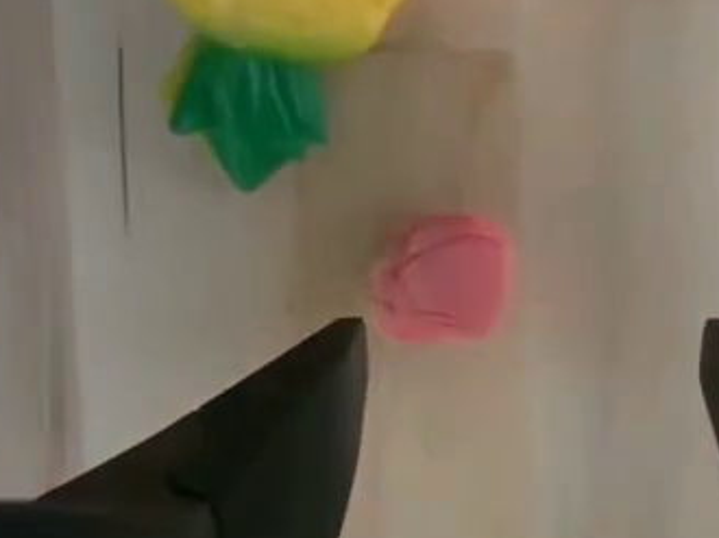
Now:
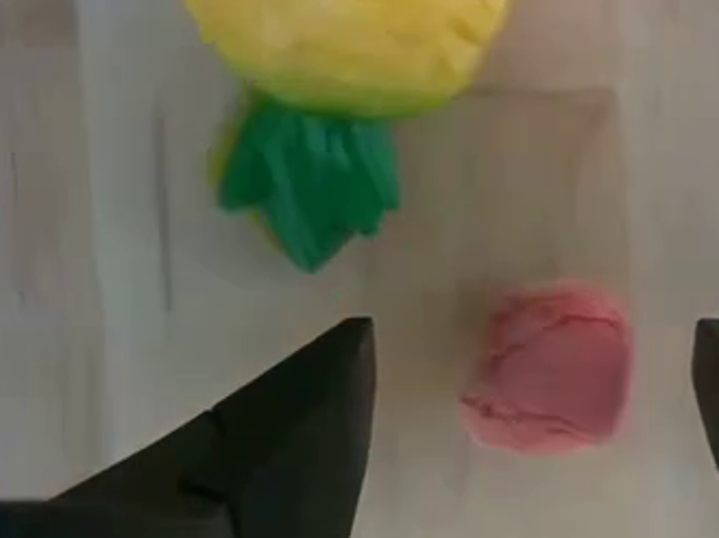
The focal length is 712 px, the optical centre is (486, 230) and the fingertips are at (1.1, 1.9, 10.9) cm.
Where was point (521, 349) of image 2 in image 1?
[420, 258]
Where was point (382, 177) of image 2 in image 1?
[312, 114]
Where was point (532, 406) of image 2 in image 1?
[427, 304]
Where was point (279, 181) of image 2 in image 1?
[225, 113]
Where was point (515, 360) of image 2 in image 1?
[414, 267]
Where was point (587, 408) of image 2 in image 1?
[471, 308]
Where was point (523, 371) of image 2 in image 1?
[421, 276]
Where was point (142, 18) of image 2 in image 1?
out of view
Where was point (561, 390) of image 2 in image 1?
[451, 293]
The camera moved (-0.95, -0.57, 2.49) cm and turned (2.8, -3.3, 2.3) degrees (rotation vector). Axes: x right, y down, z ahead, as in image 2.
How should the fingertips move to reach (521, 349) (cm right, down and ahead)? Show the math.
Same point in image 1: (420, 258)
Lens distortion: small
With the camera's turn undone = (420, 258) rotated by (-2.8, 3.3, -2.3) degrees = (463, 295)
Shift in x = 463 − 521 = -58 px
Pixels from centre = 463 − 486 = -23 px
Depth = (focal length × move right − pixels from centre × move ahead) ÷ shift = (712 × (-0.95) − (-23) × 2.49) ÷ (-58) = (-676.4 − (-57.27)) ÷ (-58) = -619.13 ÷ (-58) = 10.7 cm
Right of the camera = (x − centre x) × depth ÷ focal length = (521 − 486) × 10.7 ÷ 712 = 0.5 cm
Down from the camera = (y − centre y) × depth ÷ focal length = (349 − 230) × 10.7 ÷ 712 = 1.8 cm
From the fingertips = (right, down, depth) − fingertips = (0.5, 1.8, 10.7) − (1.1, 1.9, 10.9) = (-0.6, -0.1, -0.2) cm
Is that point where the fingertips would close? yes
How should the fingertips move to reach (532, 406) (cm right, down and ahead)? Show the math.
Same point in image 1: (427, 304)
Lens distortion: small
With the camera's turn undone = (427, 304) rotated by (-2.8, 3.3, -2.3) degrees = (472, 341)
Shift in y = 341 − 406 = -65 px
Pixels from centre = 341 − 230 = 111 px
Depth = (focal length × move down − pixels from centre × move ahead) ÷ shift = (712 × (-0.57) − 111 × 2.49) ÷ (-65) = (-405.84 − 276.39) ÷ (-65) = -682.23 ÷ (-65) = 10.5 cm
Right of the camera = (x − centre x) × depth ÷ focal length = (532 − 486) × 10.5 ÷ 712 = 0.7 cm
Down from the camera = (y − centre y) × depth ÷ focal length = (406 − 230) × 10.5 ÷ 712 = 2.6 cm
From the fingertips = (right, down, depth) − fingertips = (0.7, 2.6, 10.5) − (1.1, 1.9, 10.9) = (-0.4, 0.7, -0.4) cm
Is that point where the fingertips would close? yes
